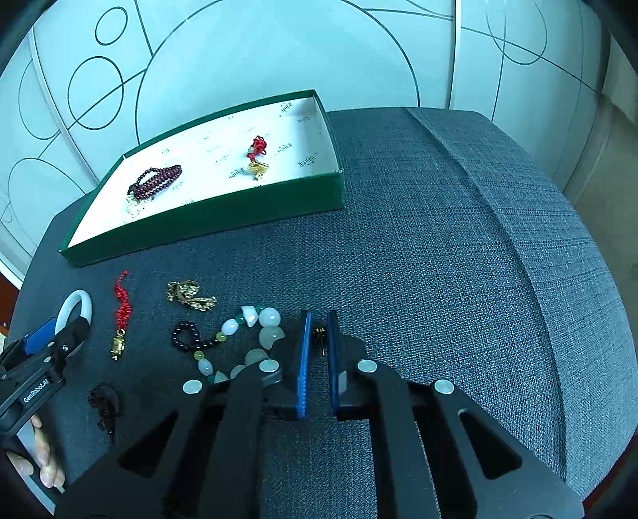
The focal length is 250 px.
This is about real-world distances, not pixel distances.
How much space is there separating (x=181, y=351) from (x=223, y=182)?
16.7 cm

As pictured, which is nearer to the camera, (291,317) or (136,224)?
(291,317)

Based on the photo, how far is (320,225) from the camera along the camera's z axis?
178mm

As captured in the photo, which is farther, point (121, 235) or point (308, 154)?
point (308, 154)

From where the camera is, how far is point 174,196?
0.230 m

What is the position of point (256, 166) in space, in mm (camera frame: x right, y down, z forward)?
(-59, -88, 216)

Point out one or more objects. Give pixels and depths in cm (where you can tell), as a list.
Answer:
- jade bead bracelet [255,339]
- tiny gold earring [319,334]: 12.8 cm

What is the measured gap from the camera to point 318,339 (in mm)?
128

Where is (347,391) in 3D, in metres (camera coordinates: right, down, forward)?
(0.009, 0.040, 0.066)

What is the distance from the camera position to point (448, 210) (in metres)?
0.173

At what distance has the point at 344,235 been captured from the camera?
170 millimetres

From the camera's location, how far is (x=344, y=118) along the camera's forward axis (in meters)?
0.281

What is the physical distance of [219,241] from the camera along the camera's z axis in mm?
181

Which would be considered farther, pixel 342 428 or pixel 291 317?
pixel 291 317

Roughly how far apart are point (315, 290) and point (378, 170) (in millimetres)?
129

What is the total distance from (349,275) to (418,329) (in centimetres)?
5.3

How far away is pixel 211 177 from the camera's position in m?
0.236

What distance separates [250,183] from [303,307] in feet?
0.447
